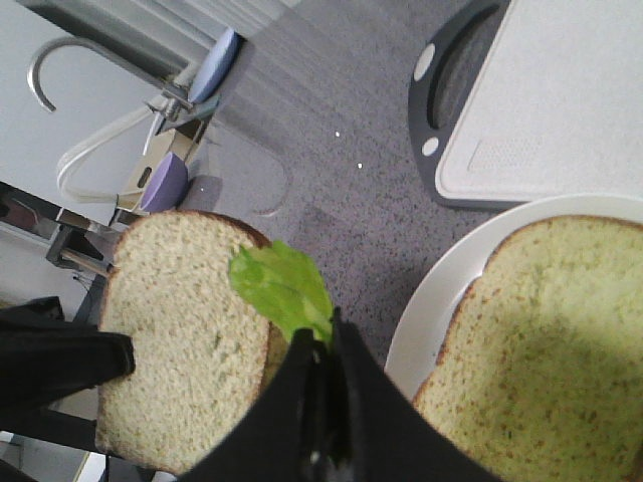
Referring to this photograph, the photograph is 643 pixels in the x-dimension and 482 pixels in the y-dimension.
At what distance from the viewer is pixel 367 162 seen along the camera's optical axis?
464 mm

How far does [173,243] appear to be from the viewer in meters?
0.259

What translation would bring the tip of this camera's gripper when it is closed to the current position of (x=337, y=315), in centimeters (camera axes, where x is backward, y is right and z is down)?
(-0.3, 0.2, -1.1)

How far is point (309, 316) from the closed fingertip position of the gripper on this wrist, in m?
0.014

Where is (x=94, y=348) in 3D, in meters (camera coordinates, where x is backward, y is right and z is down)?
(-0.262, -0.117, 0.063)

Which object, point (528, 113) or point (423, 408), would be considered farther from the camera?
point (528, 113)

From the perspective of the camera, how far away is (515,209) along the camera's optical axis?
0.865 ft

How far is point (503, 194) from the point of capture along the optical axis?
0.302 meters

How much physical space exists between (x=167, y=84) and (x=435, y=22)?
1004 millimetres

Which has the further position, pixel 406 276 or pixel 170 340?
pixel 406 276

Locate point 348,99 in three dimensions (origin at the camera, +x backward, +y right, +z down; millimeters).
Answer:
(-562, 34, -147)

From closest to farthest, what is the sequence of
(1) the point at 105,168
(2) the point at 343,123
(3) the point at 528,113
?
(3) the point at 528,113 < (2) the point at 343,123 < (1) the point at 105,168

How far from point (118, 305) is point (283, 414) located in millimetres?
222

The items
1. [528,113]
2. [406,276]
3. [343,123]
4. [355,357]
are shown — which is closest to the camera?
[355,357]

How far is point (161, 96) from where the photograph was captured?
1.319m

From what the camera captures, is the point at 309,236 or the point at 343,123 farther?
the point at 343,123

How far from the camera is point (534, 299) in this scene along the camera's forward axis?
0.222m

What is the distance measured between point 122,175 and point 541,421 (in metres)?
1.451

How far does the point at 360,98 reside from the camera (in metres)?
0.537

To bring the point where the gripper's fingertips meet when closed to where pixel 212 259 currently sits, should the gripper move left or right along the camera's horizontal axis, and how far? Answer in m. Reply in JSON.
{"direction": "left", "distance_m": 0.056}

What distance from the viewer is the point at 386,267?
0.370m

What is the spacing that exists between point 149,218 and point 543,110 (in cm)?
24.3

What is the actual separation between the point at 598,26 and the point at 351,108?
275 millimetres

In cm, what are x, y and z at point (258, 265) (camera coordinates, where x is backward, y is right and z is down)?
(-13.7, -1.6, 1.0)

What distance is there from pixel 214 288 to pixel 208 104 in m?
1.036

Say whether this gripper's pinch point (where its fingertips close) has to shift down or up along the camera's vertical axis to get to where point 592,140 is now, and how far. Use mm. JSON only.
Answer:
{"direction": "up", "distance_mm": 80}

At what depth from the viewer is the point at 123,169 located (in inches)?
57.25
